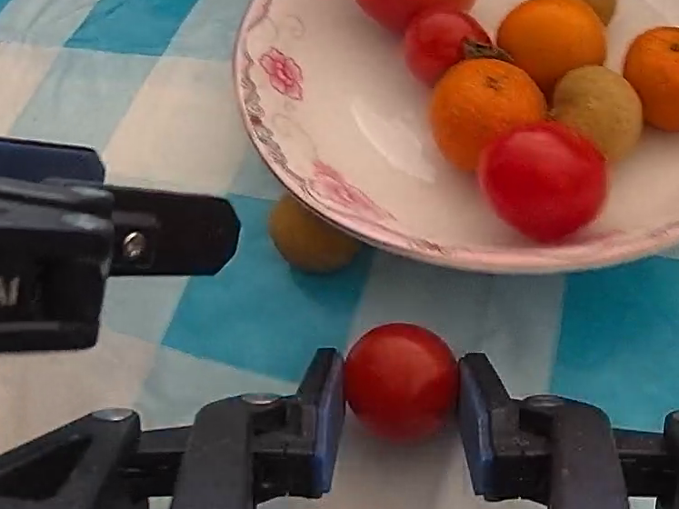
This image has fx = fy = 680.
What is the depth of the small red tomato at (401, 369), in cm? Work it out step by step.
True span ≈ 2.5 cm
Edges: (401, 323), (401, 441)
Span in the image = 441 − 323 = 118 px
Distance from the camera = focal length × true span ÷ span in the image = 680 × 2.5 ÷ 118 = 14.4 cm
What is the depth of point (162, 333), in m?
0.19
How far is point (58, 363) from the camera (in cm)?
18.9
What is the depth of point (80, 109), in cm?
24.9
